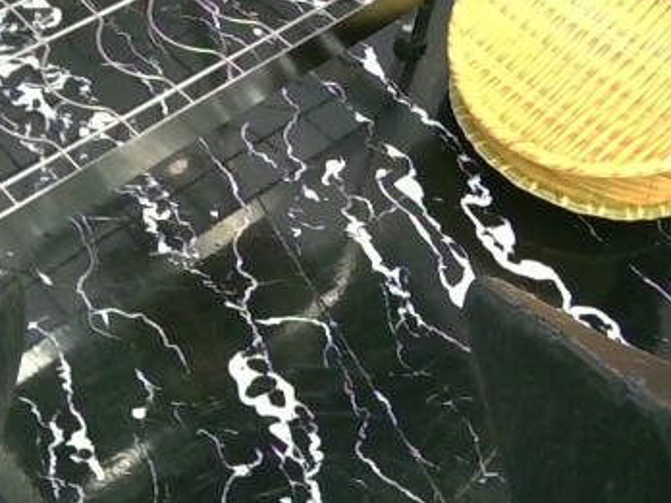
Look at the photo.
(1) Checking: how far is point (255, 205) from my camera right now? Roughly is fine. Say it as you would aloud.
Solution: forty-five centimetres
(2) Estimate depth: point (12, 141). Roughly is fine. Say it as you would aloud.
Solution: forty-five centimetres
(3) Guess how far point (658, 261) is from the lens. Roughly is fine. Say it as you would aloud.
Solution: forty-six centimetres
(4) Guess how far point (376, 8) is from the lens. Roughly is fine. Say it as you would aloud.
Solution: forty-five centimetres
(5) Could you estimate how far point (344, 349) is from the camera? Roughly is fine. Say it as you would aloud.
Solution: forty centimetres
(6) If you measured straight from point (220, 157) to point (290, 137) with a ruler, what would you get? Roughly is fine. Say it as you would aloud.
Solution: five centimetres
